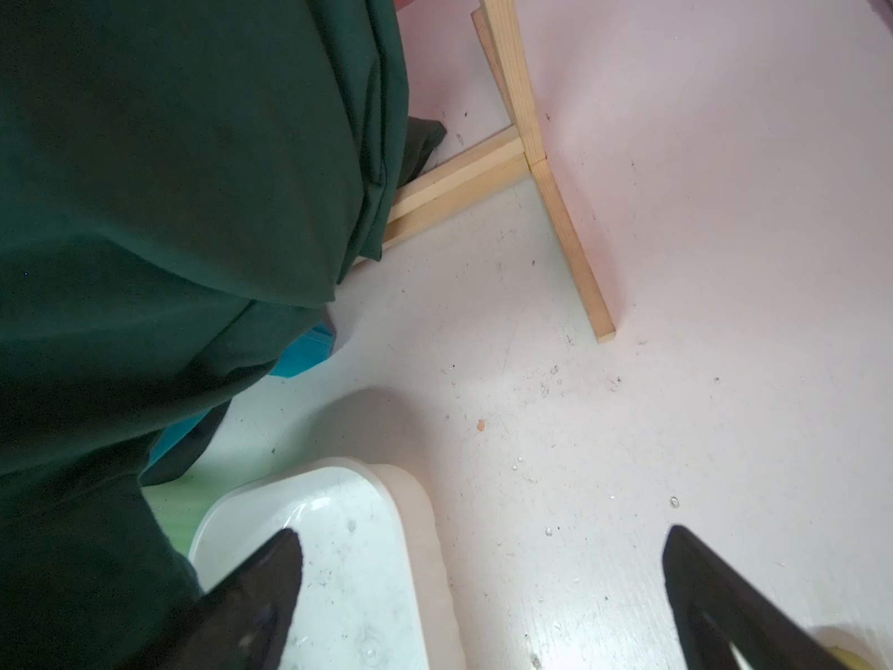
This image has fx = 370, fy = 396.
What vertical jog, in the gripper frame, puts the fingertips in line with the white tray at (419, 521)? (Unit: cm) Move the gripper 11.7 cm down.
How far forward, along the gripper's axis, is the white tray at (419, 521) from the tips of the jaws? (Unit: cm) Roughly 10.0 cm ahead of the tips.
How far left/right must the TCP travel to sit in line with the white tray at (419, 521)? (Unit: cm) Should be 4.3 cm to the left.
